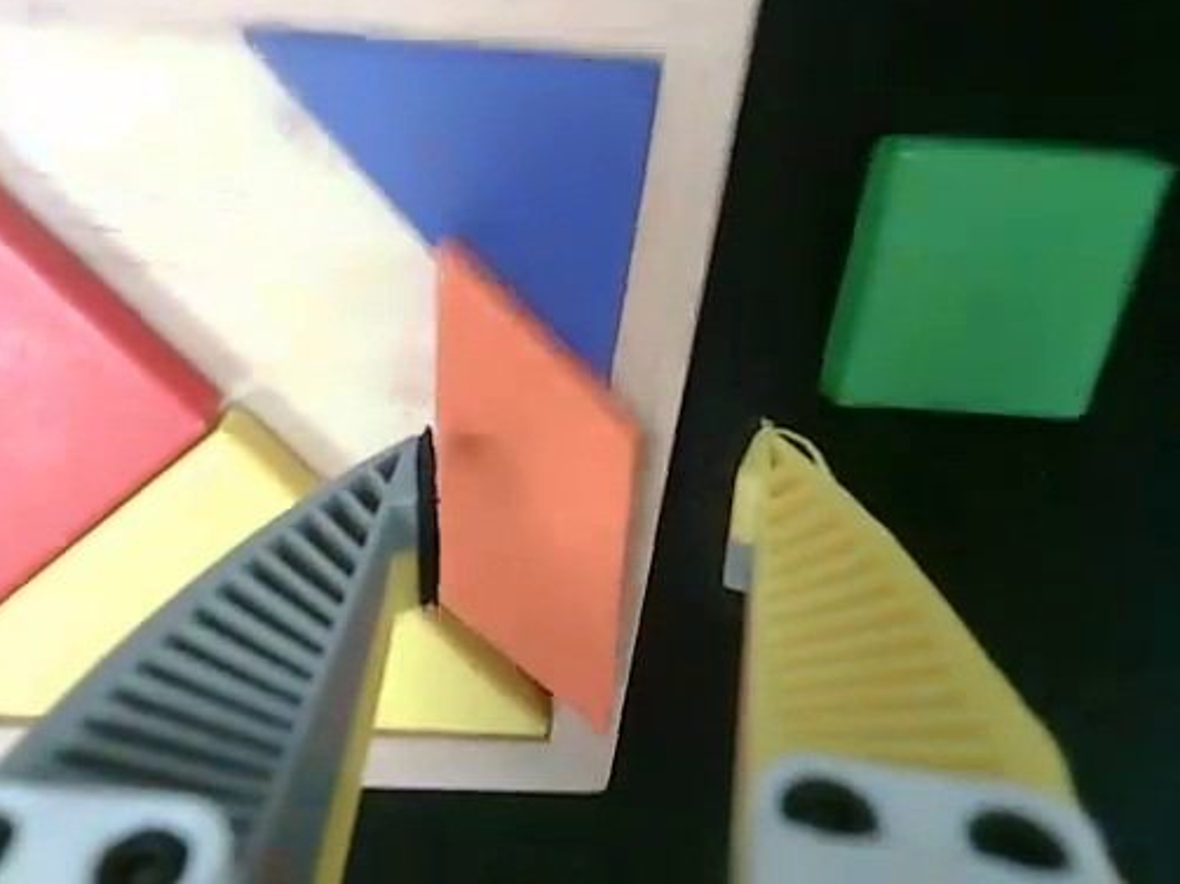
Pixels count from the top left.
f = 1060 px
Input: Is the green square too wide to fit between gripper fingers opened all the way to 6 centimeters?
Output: no
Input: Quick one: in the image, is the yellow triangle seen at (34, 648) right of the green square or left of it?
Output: left
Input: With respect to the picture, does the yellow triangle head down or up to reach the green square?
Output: up
